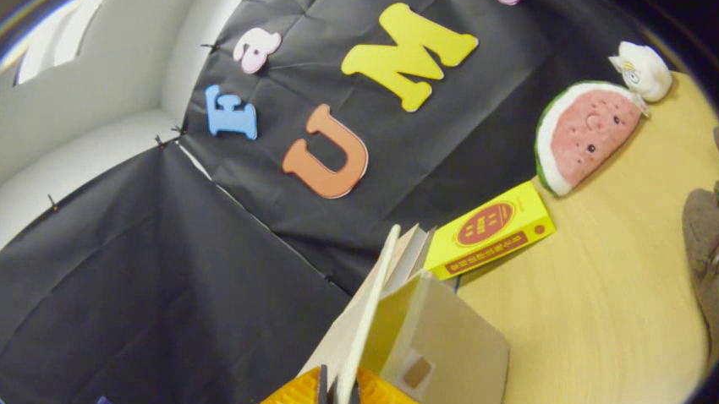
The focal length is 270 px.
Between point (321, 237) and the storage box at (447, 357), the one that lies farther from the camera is point (321, 237).
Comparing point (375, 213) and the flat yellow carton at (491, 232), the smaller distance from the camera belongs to the flat yellow carton at (491, 232).
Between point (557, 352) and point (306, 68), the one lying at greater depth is point (306, 68).
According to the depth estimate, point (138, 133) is 136.2 cm from the camera.
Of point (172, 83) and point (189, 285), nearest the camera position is point (189, 285).
